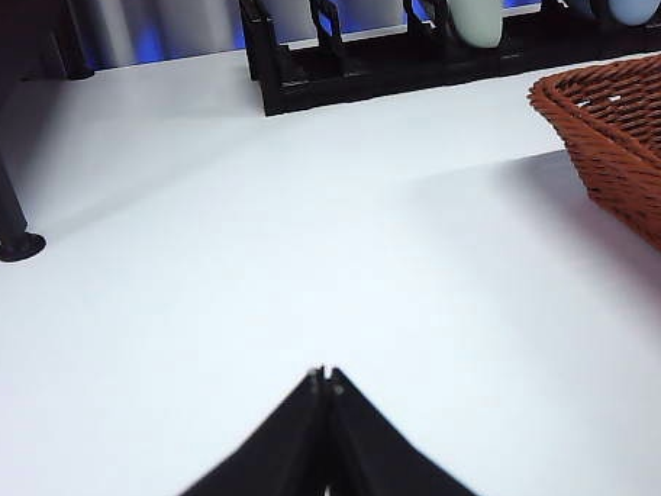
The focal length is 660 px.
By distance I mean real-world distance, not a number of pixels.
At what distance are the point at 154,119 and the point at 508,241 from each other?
34.0cm

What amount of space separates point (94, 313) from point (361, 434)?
0.266m

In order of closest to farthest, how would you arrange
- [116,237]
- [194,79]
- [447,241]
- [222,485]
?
[222,485]
[447,241]
[116,237]
[194,79]

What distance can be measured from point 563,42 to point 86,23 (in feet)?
1.564

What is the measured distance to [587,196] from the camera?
15.51 inches

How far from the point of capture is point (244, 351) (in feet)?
0.985

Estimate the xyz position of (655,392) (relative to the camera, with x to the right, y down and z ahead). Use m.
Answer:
(0.127, 0.057, 0.259)

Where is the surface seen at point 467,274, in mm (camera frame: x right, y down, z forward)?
(70, 14, 335)

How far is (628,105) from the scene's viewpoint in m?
0.386

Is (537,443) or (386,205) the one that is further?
(386,205)

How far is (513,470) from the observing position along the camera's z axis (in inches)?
9.23

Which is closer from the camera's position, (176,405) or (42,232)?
(176,405)

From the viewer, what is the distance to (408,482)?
0.280ft

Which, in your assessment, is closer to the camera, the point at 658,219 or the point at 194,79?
the point at 658,219

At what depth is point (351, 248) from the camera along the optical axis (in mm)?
366

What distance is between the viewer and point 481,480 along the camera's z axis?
0.232 metres

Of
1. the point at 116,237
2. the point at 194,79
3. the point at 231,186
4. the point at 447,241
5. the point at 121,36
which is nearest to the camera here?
the point at 447,241

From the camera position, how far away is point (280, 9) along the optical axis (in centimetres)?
75.0

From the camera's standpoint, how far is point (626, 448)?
238 mm

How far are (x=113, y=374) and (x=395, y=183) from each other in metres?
0.217

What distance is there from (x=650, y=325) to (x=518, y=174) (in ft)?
0.514

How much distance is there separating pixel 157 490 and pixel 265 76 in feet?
1.238

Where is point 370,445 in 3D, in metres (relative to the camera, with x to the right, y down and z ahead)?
(0.006, 0.029, 0.095)
